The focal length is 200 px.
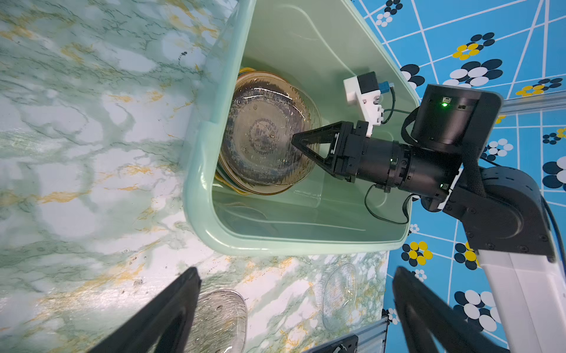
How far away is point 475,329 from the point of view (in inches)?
2.41

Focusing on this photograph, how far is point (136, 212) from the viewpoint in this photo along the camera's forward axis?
24.9 centimetres

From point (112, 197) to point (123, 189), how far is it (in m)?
0.013

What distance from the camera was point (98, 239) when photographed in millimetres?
227

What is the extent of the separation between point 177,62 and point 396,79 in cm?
32.8

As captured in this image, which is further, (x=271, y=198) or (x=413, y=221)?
(x=413, y=221)

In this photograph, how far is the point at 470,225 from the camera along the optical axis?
0.226 meters

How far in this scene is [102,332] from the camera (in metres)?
0.231

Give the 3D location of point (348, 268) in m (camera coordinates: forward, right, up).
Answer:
(0.562, 0.152, -0.279)

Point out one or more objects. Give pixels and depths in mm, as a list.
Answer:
- blue plug (384, 87): 284 mm
- green light (444, 104): 215 mm

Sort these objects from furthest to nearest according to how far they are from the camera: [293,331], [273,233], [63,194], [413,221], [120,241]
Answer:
1. [413,221]
2. [293,331]
3. [120,241]
4. [63,194]
5. [273,233]

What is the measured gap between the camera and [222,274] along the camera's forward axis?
12.74 inches

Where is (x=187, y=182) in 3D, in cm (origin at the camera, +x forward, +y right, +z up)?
(12.2, -6.7, -1.1)

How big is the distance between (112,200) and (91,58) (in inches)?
6.00

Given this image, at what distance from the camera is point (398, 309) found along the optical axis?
0.090m

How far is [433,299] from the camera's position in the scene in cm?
7.3

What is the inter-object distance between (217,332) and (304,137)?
32.5 centimetres

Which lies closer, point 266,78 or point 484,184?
point 484,184
